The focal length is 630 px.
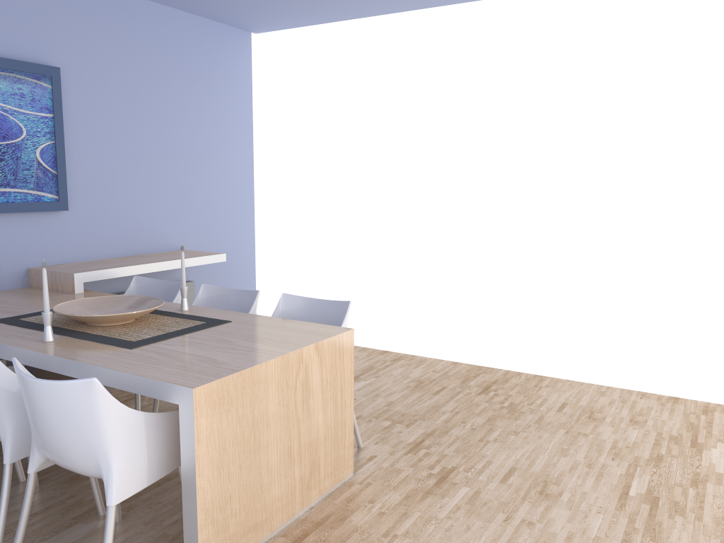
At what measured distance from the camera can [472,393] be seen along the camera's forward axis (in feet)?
13.7

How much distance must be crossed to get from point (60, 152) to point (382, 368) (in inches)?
105

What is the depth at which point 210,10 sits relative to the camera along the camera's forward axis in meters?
4.86

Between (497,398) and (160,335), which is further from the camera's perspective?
(497,398)

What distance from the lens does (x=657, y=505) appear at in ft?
8.95

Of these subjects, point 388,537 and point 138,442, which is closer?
point 138,442

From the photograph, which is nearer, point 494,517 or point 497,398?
point 494,517

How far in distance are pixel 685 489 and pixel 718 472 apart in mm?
305

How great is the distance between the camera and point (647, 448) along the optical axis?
332cm

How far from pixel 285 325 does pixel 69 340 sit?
928 mm

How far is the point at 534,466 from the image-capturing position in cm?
310

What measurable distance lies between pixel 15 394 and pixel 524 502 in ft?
6.91

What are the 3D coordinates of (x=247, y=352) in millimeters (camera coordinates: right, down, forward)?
(-454, 320, 2478)

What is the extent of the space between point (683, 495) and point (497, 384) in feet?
5.40

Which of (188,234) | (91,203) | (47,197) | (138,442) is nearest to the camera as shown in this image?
(138,442)

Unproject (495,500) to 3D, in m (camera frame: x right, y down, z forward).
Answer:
(0.59, 1.01, 2.77)

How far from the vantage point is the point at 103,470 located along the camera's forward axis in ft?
6.55

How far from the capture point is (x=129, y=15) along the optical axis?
4.46m

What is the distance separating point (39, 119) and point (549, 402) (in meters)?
3.65

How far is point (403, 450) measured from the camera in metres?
3.28

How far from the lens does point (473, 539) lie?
2466 mm

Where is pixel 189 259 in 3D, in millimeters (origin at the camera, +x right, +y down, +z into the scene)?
(-1242, -84, 4503)

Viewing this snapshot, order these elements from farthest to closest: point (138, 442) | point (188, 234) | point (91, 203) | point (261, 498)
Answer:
point (188, 234), point (91, 203), point (261, 498), point (138, 442)
